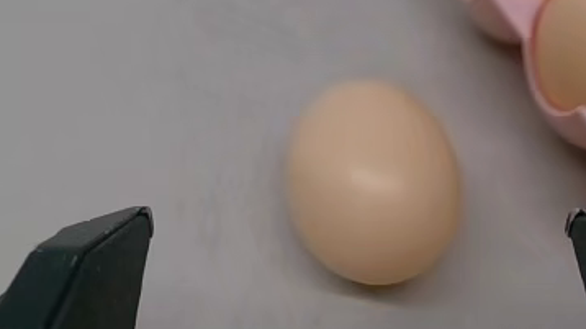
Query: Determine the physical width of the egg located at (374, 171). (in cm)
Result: 3.8 cm.
